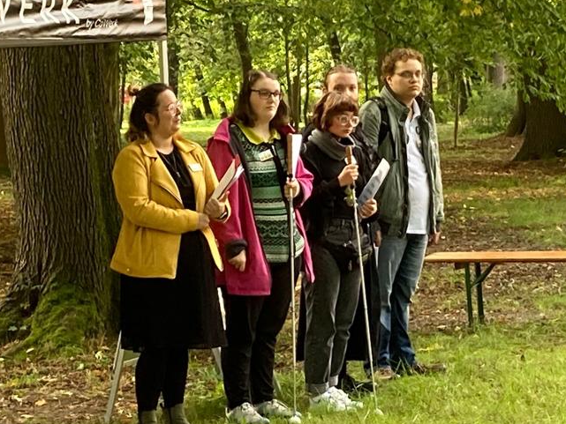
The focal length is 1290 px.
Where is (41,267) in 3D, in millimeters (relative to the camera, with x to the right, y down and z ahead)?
(-1685, 389, 9098)

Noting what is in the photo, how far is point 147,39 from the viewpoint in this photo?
6.89 m

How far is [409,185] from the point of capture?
7.82 m

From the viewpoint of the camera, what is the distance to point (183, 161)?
21.5 feet

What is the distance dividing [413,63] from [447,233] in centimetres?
835

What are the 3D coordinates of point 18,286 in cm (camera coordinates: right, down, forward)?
(-185, 53, 913)

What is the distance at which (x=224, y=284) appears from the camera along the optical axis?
6.68m

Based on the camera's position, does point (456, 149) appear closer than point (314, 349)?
No

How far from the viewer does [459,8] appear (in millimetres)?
12779

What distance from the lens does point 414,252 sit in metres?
8.01

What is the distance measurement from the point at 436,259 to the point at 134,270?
3.86 metres

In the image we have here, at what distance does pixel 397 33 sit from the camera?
45.1 feet

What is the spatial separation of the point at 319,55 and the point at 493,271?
31.3m

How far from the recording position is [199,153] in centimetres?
665

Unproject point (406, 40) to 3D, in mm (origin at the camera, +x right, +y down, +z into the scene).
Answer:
(1322, -1840, 13850)

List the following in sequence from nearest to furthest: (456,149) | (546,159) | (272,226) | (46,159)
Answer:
(272,226)
(46,159)
(546,159)
(456,149)

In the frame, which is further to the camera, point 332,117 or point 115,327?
point 115,327

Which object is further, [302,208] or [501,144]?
[501,144]

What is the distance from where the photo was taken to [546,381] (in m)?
7.17

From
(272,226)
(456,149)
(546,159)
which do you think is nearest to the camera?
(272,226)

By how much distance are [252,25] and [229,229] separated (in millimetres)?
15476

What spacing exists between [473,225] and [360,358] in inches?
353

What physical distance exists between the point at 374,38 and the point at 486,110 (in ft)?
82.4
